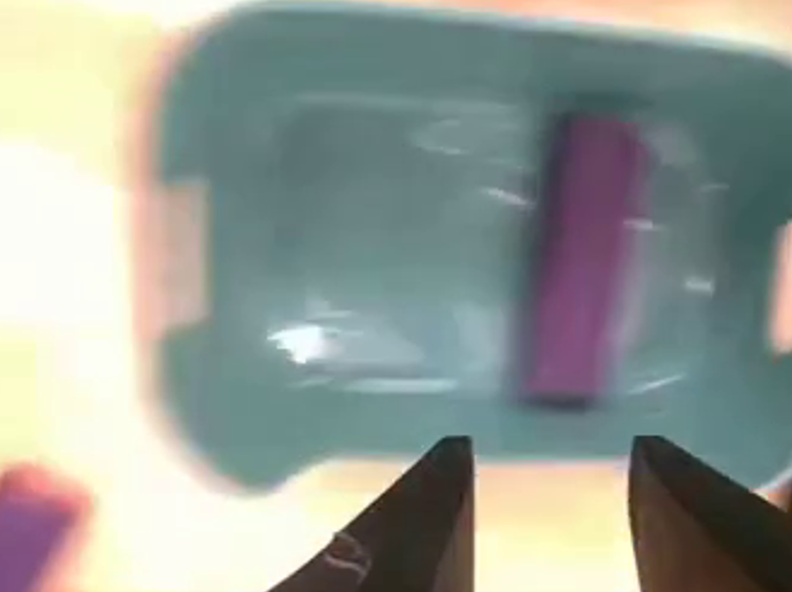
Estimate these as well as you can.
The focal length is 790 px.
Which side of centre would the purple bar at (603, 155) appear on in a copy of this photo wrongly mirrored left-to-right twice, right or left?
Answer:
right
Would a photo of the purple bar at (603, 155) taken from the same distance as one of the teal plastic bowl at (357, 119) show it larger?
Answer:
no
